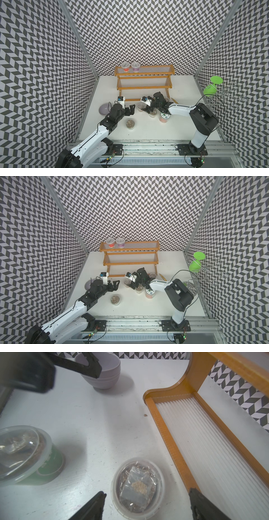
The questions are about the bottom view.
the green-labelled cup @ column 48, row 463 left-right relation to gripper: left
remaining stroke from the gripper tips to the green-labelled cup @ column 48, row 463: 0.05 metres
